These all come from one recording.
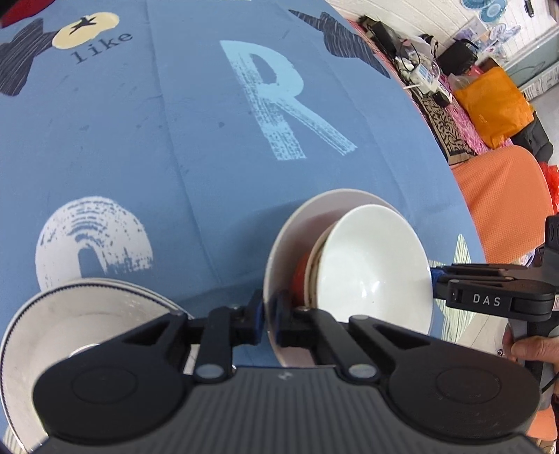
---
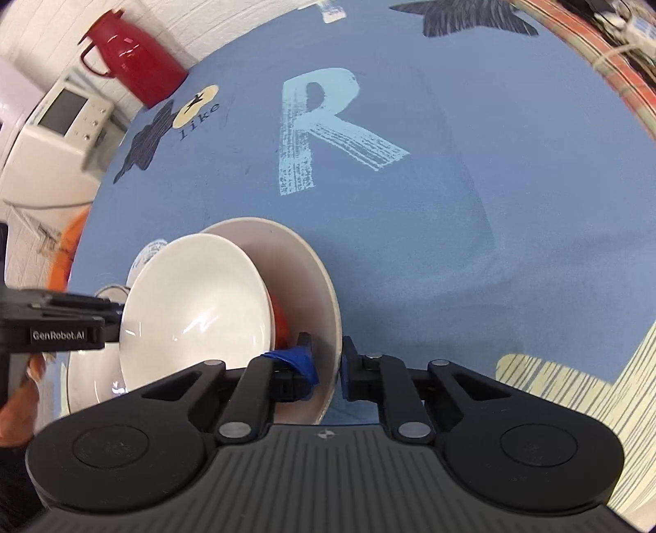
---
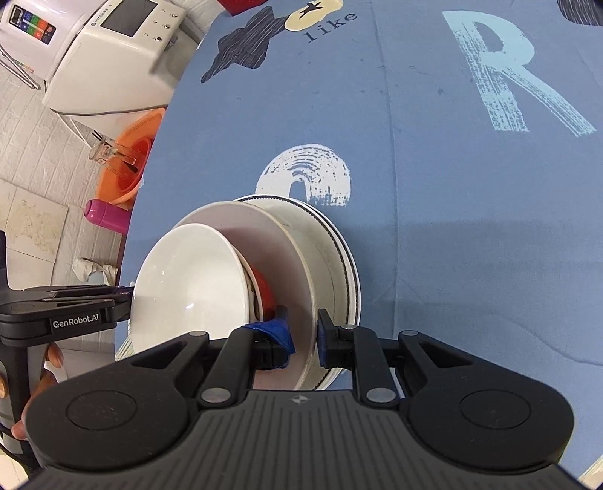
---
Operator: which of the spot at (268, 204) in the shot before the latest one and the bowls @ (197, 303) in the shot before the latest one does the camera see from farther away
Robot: spot at (268, 204) in the shot before the latest one
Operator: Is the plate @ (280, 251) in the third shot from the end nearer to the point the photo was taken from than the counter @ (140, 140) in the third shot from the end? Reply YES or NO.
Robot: YES
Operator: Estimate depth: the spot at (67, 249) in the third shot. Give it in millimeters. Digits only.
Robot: 692
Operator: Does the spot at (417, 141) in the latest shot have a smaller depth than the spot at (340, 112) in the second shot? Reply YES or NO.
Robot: YES
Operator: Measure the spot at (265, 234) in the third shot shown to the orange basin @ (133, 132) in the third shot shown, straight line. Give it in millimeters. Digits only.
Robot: 836
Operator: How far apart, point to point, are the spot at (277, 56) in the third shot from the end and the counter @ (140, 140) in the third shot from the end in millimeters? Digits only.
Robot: 223
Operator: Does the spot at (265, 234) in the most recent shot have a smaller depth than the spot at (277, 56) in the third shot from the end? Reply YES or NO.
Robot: YES
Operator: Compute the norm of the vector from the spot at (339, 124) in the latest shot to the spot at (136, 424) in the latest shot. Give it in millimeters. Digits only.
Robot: 270
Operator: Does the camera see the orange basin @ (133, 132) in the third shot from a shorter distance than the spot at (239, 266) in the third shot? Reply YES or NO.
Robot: NO
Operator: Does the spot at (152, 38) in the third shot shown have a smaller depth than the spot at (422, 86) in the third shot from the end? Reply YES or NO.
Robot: YES
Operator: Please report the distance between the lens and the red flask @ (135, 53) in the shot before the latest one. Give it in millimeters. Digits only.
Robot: 457
